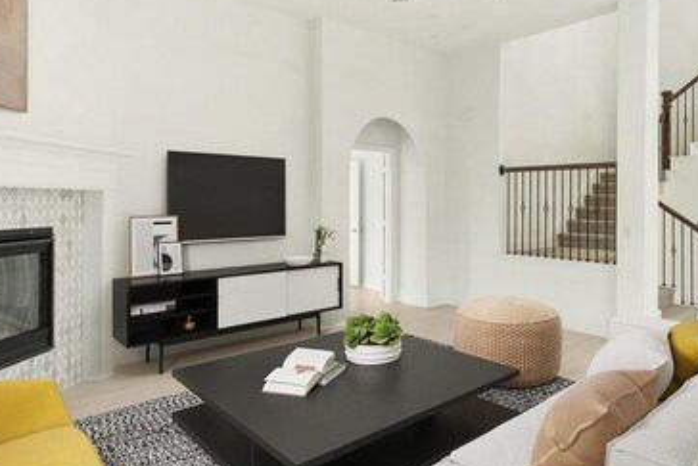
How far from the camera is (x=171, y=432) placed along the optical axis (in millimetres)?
3159

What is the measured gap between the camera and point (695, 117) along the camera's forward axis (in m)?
6.68

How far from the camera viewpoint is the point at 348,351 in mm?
2863

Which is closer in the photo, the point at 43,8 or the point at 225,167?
the point at 43,8

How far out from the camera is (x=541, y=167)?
5332 mm

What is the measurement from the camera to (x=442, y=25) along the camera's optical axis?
17.3 feet

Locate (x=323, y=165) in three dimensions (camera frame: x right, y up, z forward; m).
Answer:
(-0.22, 0.69, 5.35)

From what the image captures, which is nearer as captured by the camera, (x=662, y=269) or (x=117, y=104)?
(x=117, y=104)

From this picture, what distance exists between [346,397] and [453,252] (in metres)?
4.31

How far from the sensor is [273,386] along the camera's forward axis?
2517 millimetres

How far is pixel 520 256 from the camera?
565 cm

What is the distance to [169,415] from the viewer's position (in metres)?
3.41

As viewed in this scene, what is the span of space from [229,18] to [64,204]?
2.12 meters

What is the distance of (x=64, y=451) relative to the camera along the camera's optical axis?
224 centimetres

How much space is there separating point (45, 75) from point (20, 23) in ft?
1.16

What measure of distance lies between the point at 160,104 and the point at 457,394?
11.5 feet

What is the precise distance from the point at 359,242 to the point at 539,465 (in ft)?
19.6

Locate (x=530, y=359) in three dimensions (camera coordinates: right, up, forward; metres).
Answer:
(1.26, -0.86, 3.48)

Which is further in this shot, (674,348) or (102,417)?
(102,417)

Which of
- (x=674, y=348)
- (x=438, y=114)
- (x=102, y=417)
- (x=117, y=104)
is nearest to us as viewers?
(x=674, y=348)

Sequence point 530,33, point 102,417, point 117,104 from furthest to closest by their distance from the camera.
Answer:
point 530,33 → point 117,104 → point 102,417

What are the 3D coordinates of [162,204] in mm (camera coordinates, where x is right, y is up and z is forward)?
(-1514, 261, 4659)

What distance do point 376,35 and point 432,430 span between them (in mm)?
4417
